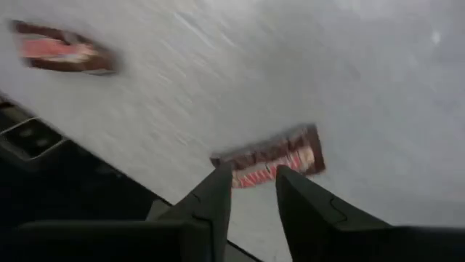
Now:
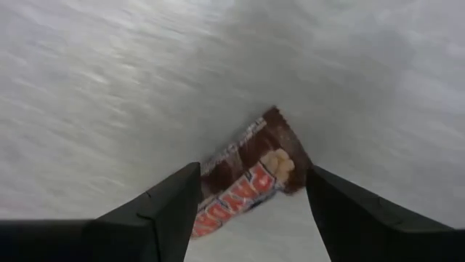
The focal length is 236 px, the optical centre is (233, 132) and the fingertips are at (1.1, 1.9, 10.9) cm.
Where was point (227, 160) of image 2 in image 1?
[279, 147]
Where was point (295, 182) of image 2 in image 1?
[319, 166]
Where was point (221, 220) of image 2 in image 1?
[261, 179]
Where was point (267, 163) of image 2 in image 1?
[300, 154]
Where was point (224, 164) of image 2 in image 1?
[278, 147]
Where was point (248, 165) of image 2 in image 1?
[291, 151]
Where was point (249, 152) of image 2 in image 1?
[293, 146]
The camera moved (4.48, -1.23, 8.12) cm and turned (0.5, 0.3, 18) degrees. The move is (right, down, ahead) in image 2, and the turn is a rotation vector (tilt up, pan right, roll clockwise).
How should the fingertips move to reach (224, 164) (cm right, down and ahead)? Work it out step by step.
Match in image 1: (278, 147)
Lens distortion: small
Without the rotation = (278, 147) rotated by (-0.5, -0.3, -18) degrees = (280, 135)
Parallax in x = 280 - 224 = 56 px
Pixels from centre = 280 - 233 = 47 px
Depth = (focal length · move right - pixels from centre · move ahead) / parallax = (236 · 4.48 - 47 · 8.12) / 56 = (1057.28 - 381.64) / 56 = 675.64 / 56 = 12.1 cm
Right of the camera = (x - centre x) · depth / focal length = (224 - 233) · 12.1 / 236 = -0.5 cm
Down from the camera = (y - centre y) · depth / focal length = (164 - 132) · 12.1 / 236 = 1.6 cm
From the fingertips = (right, down, depth) - fingertips = (-0.5, 1.6, 12.1) - (1.1, 1.9, 10.9) = (-1.6, -0.3, 1.2) cm
Would the fingertips close on that exact spot? maybe
